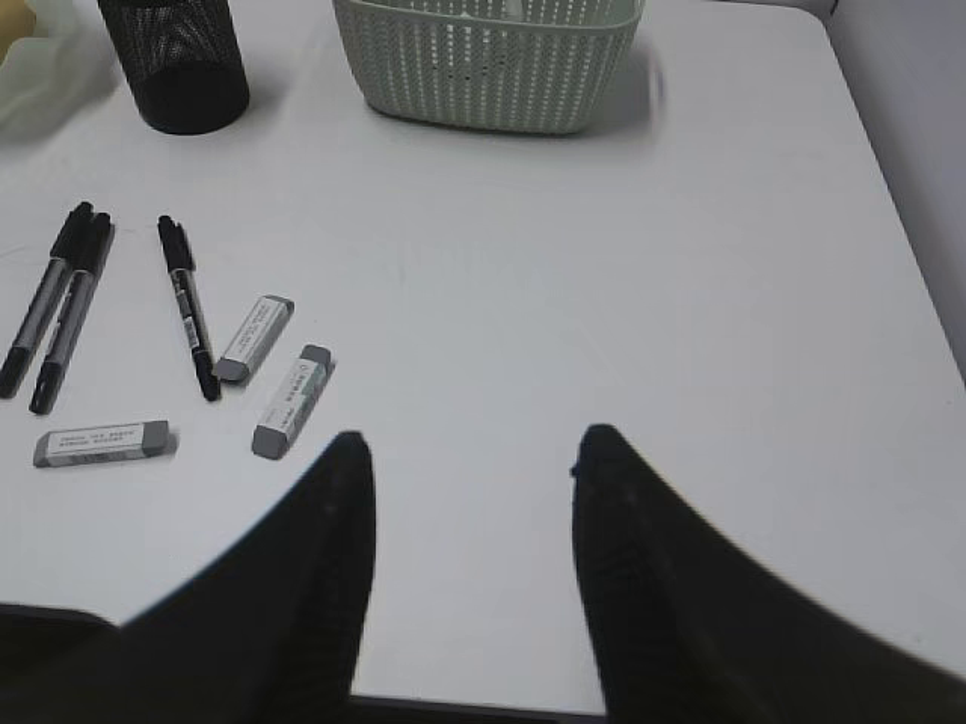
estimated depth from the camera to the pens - 15.7 inches
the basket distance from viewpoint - 17.8 inches
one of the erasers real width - 0.8 inches
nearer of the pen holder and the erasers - the erasers
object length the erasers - 2.5 inches
